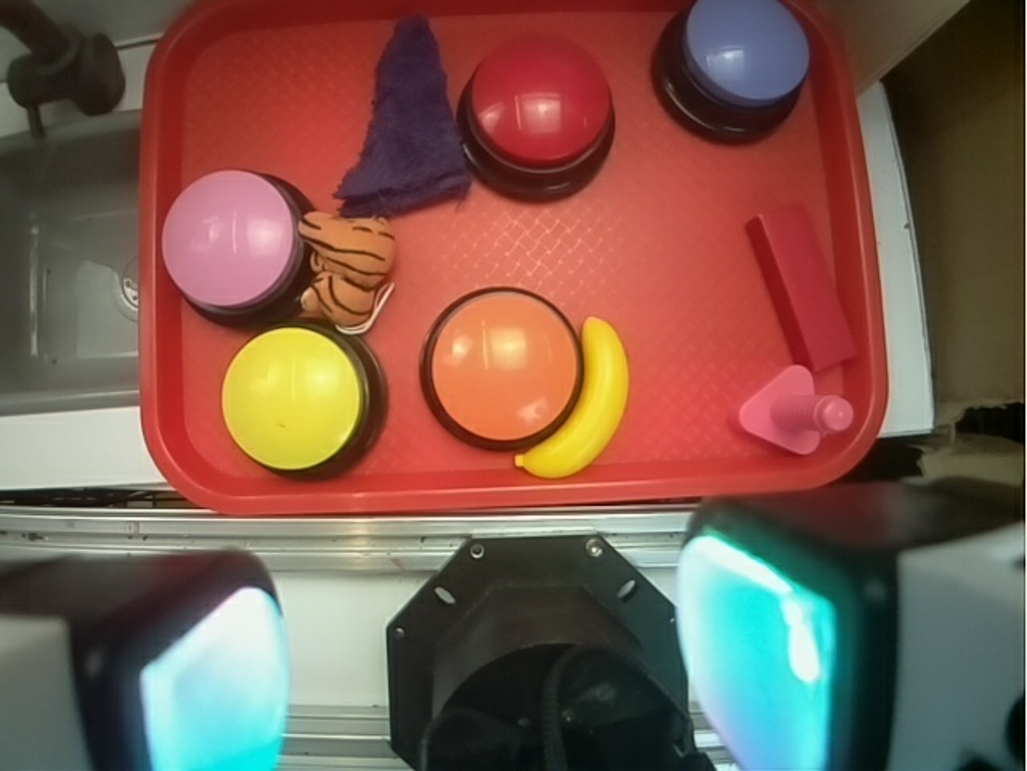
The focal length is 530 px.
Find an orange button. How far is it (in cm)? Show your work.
Pixel: (501, 365)
Edge pixels: (492, 449), (511, 288)
Size in pixels = √((511 - 492)² + (449 - 288)²) = 162 px
True size ≈ 8.1 cm
Distance from the camera = focal length × true size / size in pixels = 530 × 8.1 / 162 = 26.5 cm
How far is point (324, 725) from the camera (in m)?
0.276
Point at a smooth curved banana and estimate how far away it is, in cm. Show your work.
Pixel: (588, 405)
Edge pixels: (548, 477), (619, 339)
Size in pixels = √((619 - 548)² + (477 - 339)²) = 155 px
True size ≈ 8.2 cm
Distance from the camera = focal length × true size / size in pixels = 530 × 8.2 / 155 = 28.0 cm
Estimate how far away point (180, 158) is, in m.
0.291
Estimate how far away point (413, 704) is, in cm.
25.3
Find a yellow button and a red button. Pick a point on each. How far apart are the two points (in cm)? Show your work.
Yellow button: pixel (296, 399), depth ≈ 25.2 cm
Red button: pixel (538, 97), depth ≈ 25.6 cm
Difference across the image ≈ 18.9 cm
Depth difference = 25.6 - 25.2 = 0.4 cm
Distance = √(difference across the image² + depth difference²) = √(18.9² + 0.4²) = 18.9 cm
